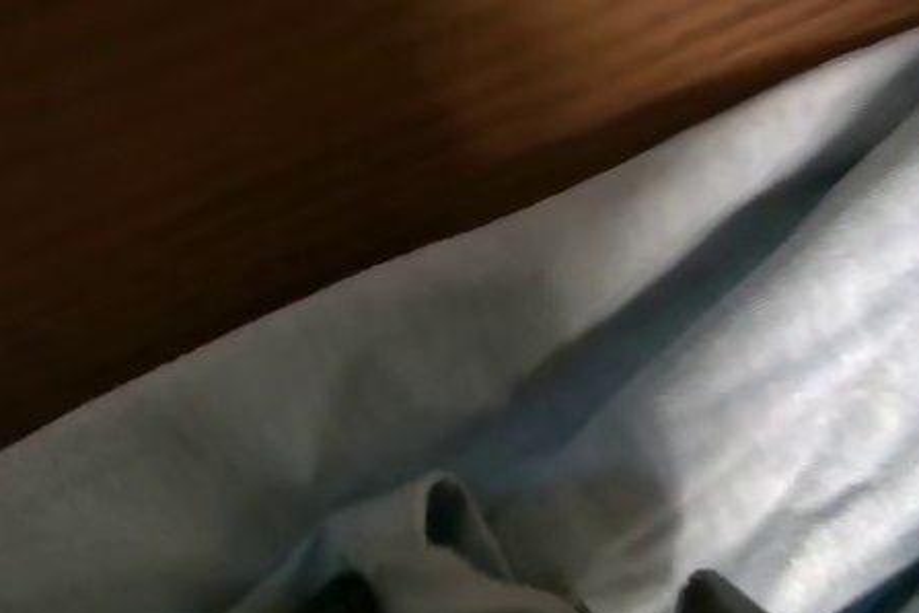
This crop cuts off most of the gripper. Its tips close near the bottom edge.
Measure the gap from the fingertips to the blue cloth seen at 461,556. 11 millimeters.
